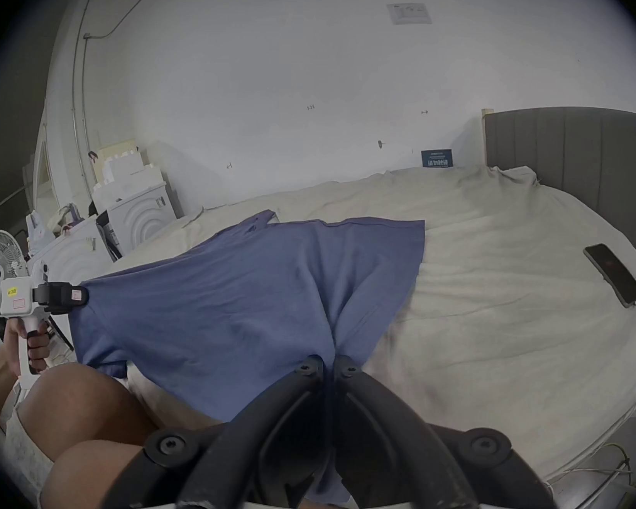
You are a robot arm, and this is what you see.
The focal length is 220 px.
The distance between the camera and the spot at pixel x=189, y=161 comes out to 141 cm.
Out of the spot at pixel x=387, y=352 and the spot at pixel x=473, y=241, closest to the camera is the spot at pixel x=387, y=352.
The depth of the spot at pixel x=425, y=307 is 25 cm.
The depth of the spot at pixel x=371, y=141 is 109 cm.
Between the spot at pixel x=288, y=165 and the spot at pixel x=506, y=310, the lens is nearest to the spot at pixel x=506, y=310.
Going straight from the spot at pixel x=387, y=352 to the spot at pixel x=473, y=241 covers 28 cm.
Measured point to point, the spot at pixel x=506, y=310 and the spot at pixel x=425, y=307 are 11 cm apart.
